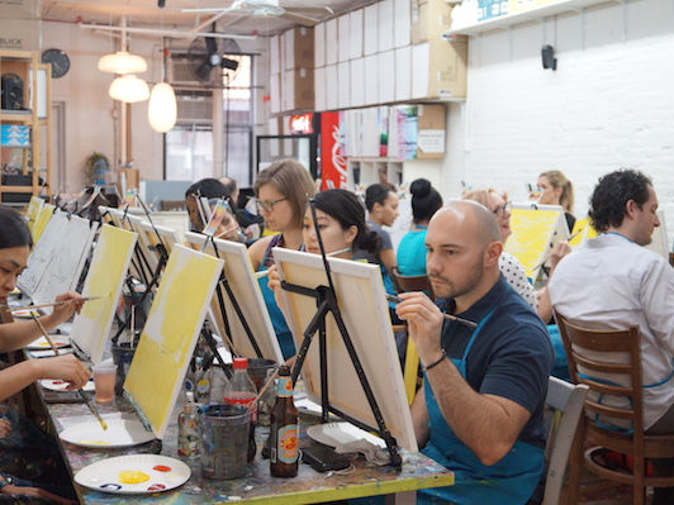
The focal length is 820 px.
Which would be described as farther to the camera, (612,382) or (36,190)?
(36,190)

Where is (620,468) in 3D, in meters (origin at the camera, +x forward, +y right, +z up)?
(3.41, 1.18, -0.90)

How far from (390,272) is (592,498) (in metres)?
1.90

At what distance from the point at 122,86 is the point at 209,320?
28.2ft

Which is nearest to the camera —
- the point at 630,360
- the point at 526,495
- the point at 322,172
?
the point at 526,495

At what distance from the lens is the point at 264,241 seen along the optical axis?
4.21 meters

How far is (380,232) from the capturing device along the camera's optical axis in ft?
17.4

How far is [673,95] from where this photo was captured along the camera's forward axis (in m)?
7.05

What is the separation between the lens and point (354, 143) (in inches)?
471

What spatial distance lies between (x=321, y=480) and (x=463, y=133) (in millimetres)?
8956

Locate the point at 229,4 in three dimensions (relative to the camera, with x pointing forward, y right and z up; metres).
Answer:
(12.65, -1.65, 3.84)

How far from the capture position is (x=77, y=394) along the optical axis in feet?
8.03

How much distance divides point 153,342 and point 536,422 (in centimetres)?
101

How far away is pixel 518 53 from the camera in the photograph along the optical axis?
917cm

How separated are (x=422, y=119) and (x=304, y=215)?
729cm

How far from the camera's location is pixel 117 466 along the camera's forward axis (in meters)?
1.85

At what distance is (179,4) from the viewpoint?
1264 cm

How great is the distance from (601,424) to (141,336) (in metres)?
1.98

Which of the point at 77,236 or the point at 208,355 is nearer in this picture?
the point at 208,355

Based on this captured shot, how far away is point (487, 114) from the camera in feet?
32.2

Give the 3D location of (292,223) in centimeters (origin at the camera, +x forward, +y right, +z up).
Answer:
(358, -20, 13)

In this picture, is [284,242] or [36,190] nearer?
[284,242]

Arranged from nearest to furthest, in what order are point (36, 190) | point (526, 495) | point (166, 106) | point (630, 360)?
point (526, 495) → point (630, 360) → point (36, 190) → point (166, 106)
